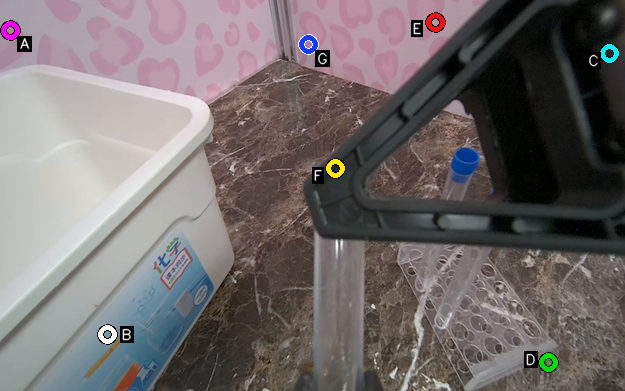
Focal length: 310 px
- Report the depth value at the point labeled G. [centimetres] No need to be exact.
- 72 centimeters.
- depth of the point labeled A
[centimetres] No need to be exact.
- That's 40 centimeters.
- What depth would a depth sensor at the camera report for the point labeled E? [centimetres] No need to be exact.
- Depth: 52 centimeters.
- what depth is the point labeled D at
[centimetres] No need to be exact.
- Looks like 25 centimeters.
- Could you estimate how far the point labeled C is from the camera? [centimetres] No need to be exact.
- The point labeled C sits about 6 centimeters away.
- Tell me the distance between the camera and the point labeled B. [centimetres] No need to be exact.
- Depth: 21 centimeters.
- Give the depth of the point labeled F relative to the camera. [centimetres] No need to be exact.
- Close to 8 centimeters.
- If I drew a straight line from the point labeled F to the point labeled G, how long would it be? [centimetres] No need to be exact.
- It comes to 71 centimeters.
